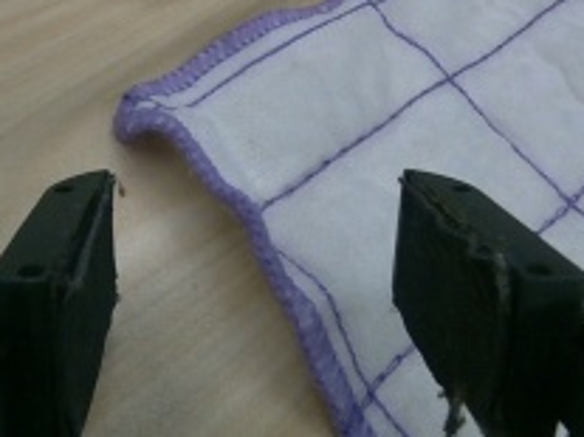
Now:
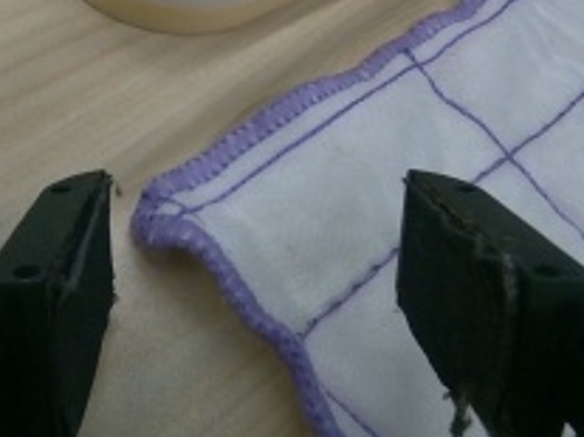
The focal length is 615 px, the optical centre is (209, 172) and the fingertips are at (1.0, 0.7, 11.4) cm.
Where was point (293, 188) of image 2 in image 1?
[255, 94]
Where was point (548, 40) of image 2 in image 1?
out of view
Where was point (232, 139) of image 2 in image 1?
[203, 56]
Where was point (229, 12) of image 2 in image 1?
out of view
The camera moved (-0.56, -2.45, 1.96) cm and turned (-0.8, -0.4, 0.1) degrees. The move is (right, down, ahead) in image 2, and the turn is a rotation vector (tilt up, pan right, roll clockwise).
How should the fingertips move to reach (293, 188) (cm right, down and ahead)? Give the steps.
Match in image 1: (255, 94)
Lens distortion: small
Without the rotation = (255, 94) rotated by (0.8, 0.4, -0.1) degrees = (259, 85)
Parallax in y = 85 - 188 = -103 px
Pixels from centre = 85 - 172 = -87 px
Depth = (focal length * move down - pixels from centre * move ahead) / parallax = (615 * (-2.45) - (-87) * 1.96) / (-103) = (-1506.75 - (-170.52)) / (-103) = -1336.23 / (-103) = 13.0 cm
Right of the camera = (x - centre x) * depth / focal length = (293 - 209) * 13.0 / 615 = 1.8 cm
Down from the camera = (y - centre y) * depth / focal length = (188 - 172) * 13.0 / 615 = 0.3 cm
From the fingertips = (right, down, depth) - fingertips = (1.8, 0.3, 13.0) - (1.0, 0.7, 11.4) = (0.8, -0.4, 1.6) cm
Between the fingers? no
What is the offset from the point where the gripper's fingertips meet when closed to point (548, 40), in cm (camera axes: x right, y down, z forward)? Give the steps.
Match in image 1: out of view, so can't triangulate
Depth by eye ~ 17.5 cm
Right of the camera ~ 9.8 cm
Down from the camera ~ -3.8 cm
From the fingertips = (right, down, depth) - fingertips = (9.8, -3.8, 17.5) - (1.0, 0.7, 11.4) = (8.8, -4.5, 6.1) cm
Between the fingers? no
